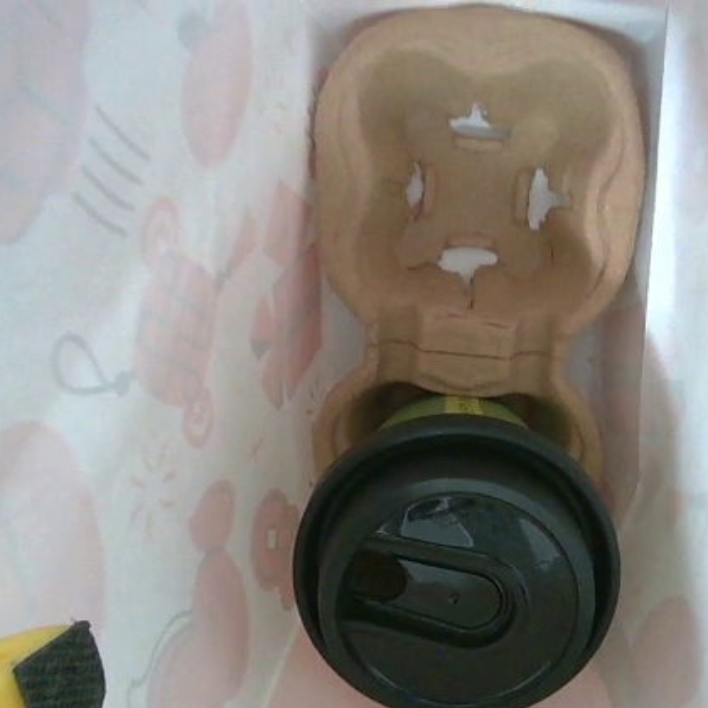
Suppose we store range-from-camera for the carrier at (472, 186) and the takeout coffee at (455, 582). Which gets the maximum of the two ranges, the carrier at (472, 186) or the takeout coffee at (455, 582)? The carrier.
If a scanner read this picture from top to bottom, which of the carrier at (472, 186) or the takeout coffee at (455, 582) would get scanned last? The takeout coffee.
